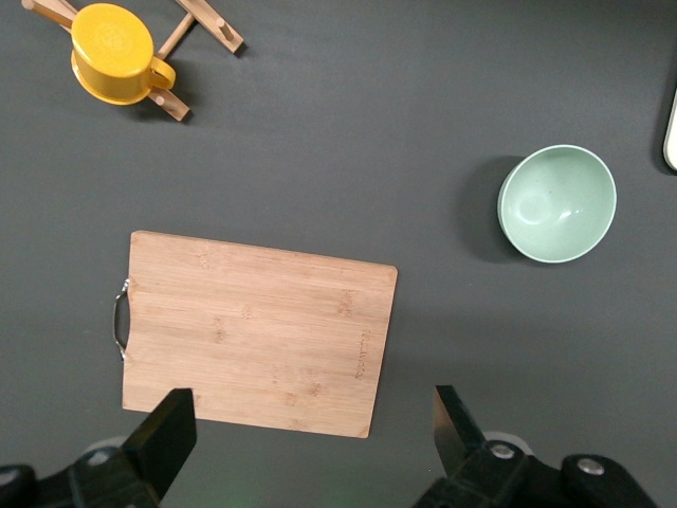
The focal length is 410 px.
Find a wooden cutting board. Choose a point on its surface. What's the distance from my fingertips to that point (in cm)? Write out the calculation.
Where the fingertips would meet: pixel (316, 413), depth ≈ 16.4 cm
Wooden cutting board: pixel (273, 333), depth ≈ 52.4 cm
Ahead = object depth − fingertip depth = 52.4 − 16.4 = 36.0 cm
Right of the fingertips ≈ -7.7 cm
Down from the fingertips ≈ 3.4 cm
Straight-line distance = √(ahead² + right² + down²) = √(36.0² + (-7.7)² + 3.4²) = 37.0 cm
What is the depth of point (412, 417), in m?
0.561
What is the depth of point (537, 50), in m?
0.485
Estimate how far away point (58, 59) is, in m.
0.471
